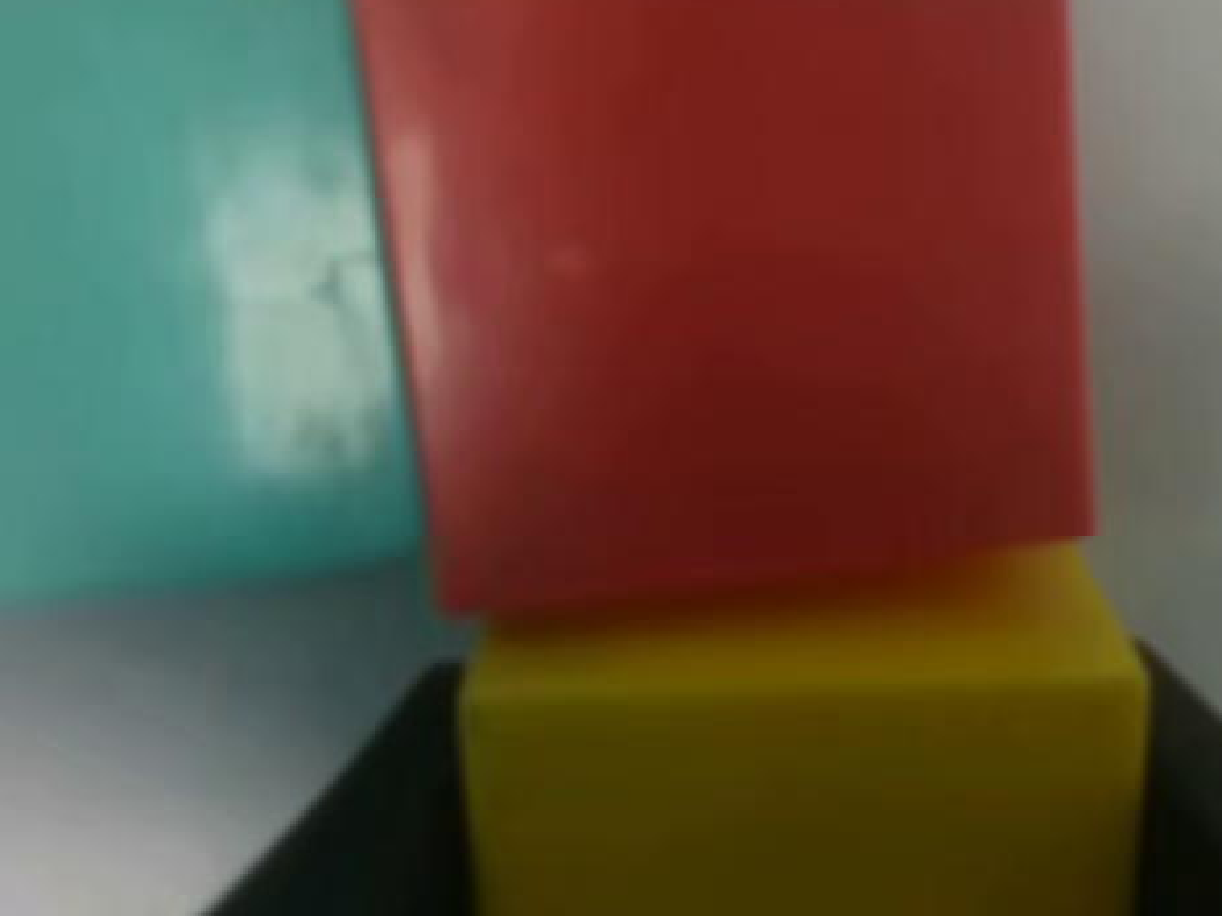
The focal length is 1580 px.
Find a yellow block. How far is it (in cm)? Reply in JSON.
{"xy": [806, 774], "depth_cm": 9.6}
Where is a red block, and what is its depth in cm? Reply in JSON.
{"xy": [724, 236], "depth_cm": 9.3}
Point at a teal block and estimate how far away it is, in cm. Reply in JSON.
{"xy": [122, 220], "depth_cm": 9.7}
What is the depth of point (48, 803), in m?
0.137
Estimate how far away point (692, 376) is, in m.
0.094
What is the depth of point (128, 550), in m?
0.102
